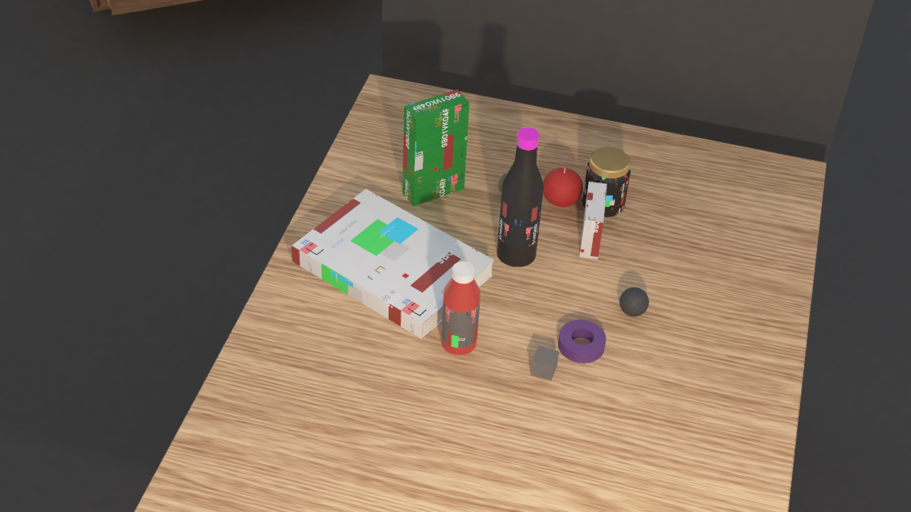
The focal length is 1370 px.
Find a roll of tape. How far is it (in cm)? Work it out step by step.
Position in the image: (579, 350)
Edges: (558, 337), (604, 345)
Size in the image = √((604 − 558)² + (345 − 337)²) = 47 px
Real size ≈ 6.5 cm
Depth = focal length × real size ÷ size in the image = 1370 × 6.5 ÷ 47 = 189.5 cm
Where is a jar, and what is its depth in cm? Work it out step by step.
Position in the image: (611, 174)
Edges: (585, 178), (627, 185)
Size in the image = √((627 − 585)² + (185 − 178)²) = 43 px
Real size ≈ 6.6 cm
Depth = focal length × real size ÷ size in the image = 1370 × 6.6 ÷ 43 = 210.3 cm
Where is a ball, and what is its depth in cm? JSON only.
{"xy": [634, 301], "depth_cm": 196.2}
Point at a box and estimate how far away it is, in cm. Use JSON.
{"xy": [435, 147], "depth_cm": 208.6}
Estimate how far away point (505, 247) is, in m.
2.039
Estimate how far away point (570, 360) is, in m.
1.924
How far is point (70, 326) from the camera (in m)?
2.789
